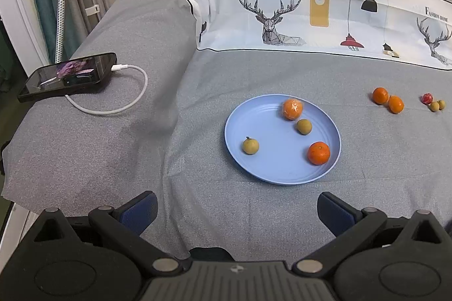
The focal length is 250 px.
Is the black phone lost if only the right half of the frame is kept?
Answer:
yes
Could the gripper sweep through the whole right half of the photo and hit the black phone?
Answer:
no
